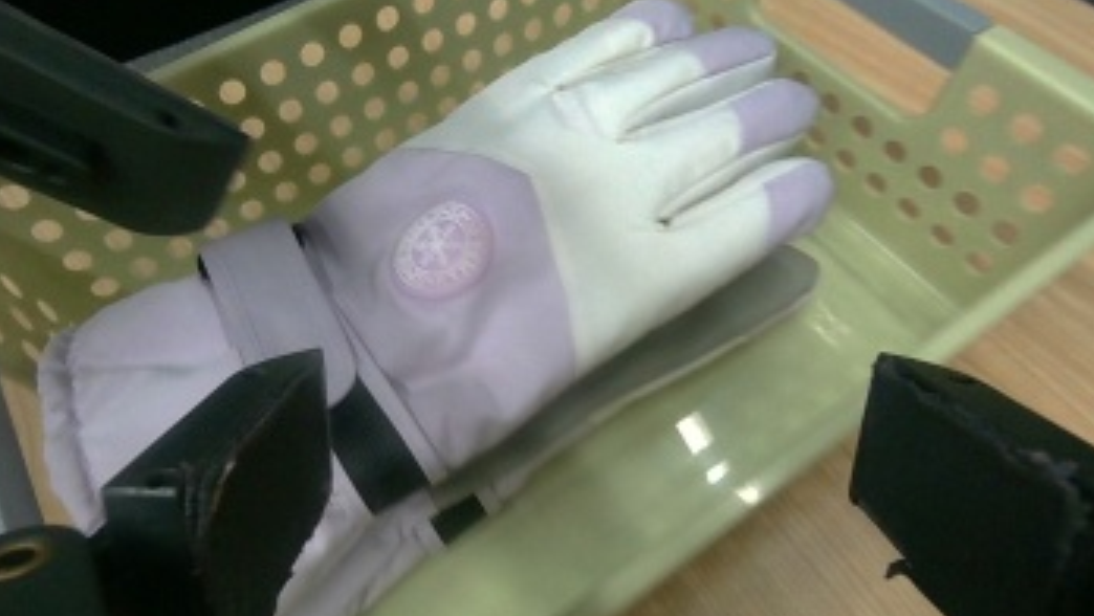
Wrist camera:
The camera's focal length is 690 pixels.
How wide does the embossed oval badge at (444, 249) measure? Approximately 2.8 cm
